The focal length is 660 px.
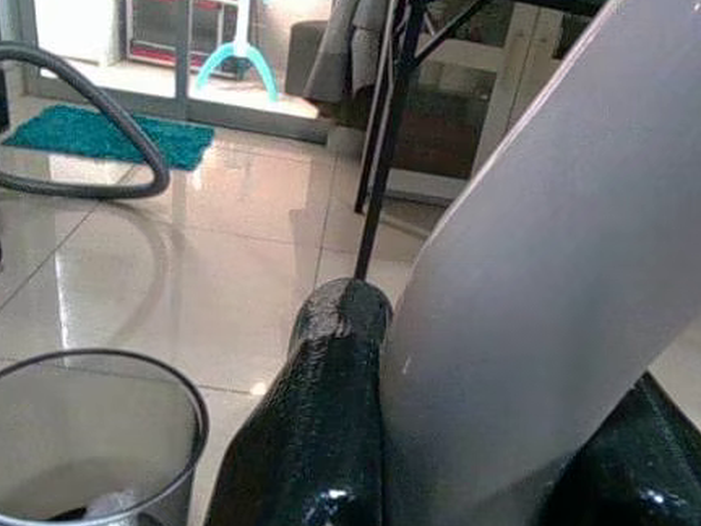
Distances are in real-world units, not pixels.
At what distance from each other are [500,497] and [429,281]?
2.2 cm

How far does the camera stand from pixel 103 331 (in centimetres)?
111.3

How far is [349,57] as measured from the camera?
1.695 metres

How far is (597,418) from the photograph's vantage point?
0.059 metres

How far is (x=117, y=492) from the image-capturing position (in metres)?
0.816

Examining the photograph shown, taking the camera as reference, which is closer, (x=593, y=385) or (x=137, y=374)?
(x=593, y=385)

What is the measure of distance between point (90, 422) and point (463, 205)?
81.1cm

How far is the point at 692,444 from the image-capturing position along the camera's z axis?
0.186ft

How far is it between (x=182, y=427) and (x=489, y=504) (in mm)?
724

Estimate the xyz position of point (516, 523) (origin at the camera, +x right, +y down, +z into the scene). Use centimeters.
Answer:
(1.7, 2.6, 6.5)

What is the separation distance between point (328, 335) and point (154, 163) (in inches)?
52.72

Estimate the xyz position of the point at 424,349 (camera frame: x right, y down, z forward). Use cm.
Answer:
(0.7, 0.8, 6.0)

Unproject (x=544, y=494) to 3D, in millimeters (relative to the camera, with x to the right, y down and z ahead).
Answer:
(19, 23, 63)

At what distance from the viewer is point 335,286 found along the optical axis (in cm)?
8.0

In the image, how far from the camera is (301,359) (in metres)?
0.067

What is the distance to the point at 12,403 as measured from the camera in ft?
2.363

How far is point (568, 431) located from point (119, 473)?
846 mm

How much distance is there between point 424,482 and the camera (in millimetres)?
64

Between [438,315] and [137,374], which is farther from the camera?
[137,374]
